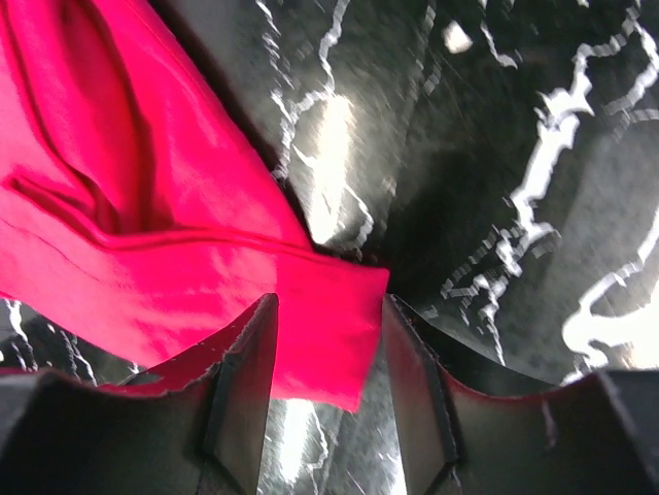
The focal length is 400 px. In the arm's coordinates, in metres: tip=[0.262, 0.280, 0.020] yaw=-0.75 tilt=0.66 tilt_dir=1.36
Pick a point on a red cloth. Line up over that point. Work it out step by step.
Red cloth: pixel (147, 226)
Spot straight below the gripper: (330, 303)
Error right in the image ≈ -0.074 m
Error up in the image ≈ 0.025 m
Image right, in the arm's axes = (cos(yaw), sin(yaw)) = (cos(-0.75), sin(-0.75)) = (0.732, -0.682)
Image up, in the arm's axes = (-sin(yaw), cos(yaw)) = (0.682, 0.732)
Move = error right × image right + error up × image up = -0.074 × (0.732, -0.682) + 0.025 × (0.682, 0.732) = (-0.037, 0.069) m
Goal = tip + move = (0.262, 0.280) + (-0.037, 0.069) = (0.225, 0.349) m
Distance to move = √((-0.037)² + 0.069²) = 0.078 m
Lined up already (within 0.02 m)? 0.078 ≥ 0.02, so no
